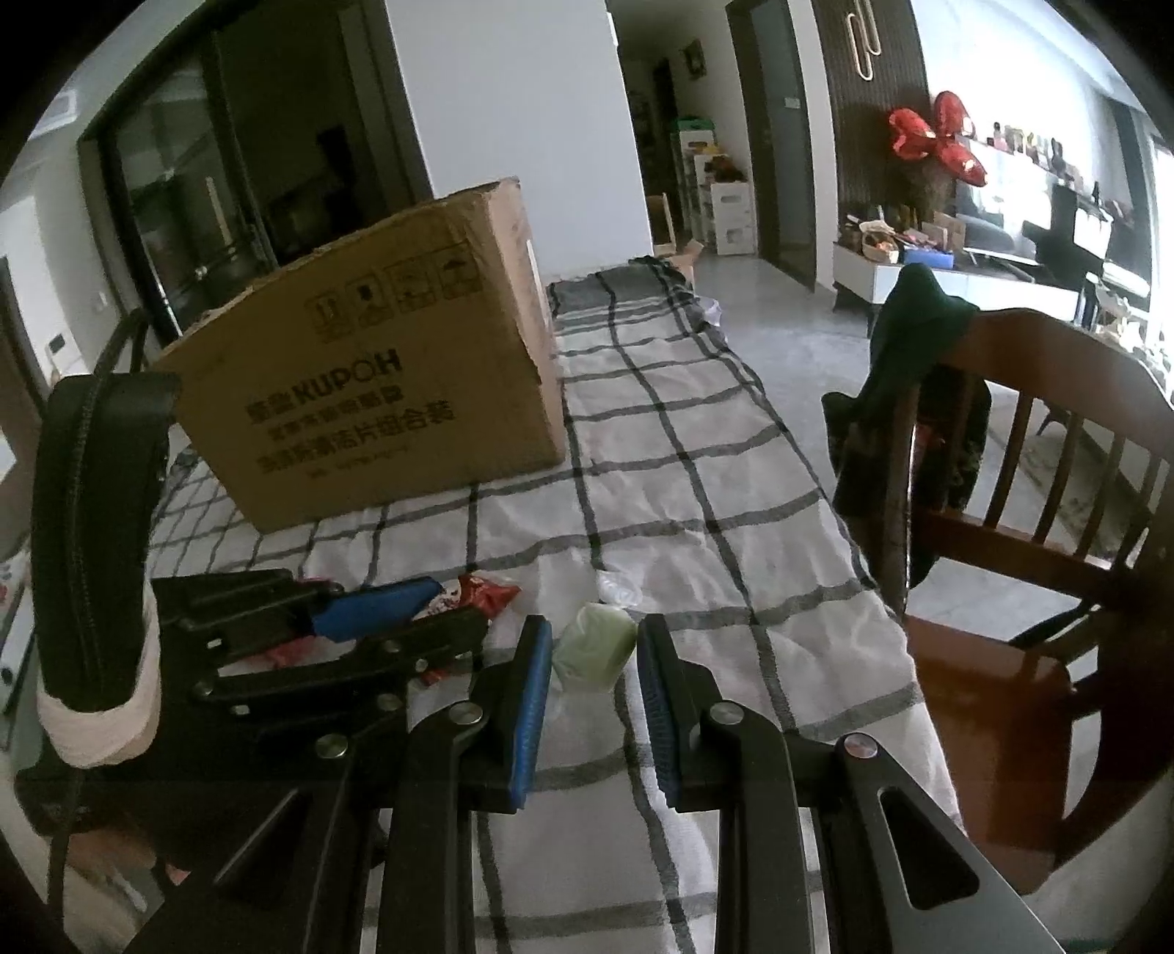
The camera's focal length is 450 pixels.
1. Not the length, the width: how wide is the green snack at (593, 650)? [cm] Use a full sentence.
The green snack at (593, 650) is roughly 2 cm across.
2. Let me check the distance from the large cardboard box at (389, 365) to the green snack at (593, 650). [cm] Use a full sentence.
The large cardboard box at (389, 365) and the green snack at (593, 650) are 16 cm apart.
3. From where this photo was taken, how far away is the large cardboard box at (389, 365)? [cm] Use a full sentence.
The distance from the camera to the large cardboard box at (389, 365) is 19 cm.
